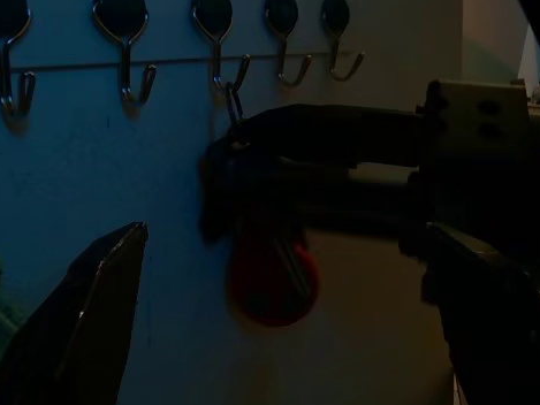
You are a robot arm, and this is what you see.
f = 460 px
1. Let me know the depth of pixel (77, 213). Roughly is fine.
14 cm
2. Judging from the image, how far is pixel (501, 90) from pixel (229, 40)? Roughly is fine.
10 cm
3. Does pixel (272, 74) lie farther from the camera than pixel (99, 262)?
yes
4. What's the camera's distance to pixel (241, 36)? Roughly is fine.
19 cm
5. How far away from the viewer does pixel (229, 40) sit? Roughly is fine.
18 cm
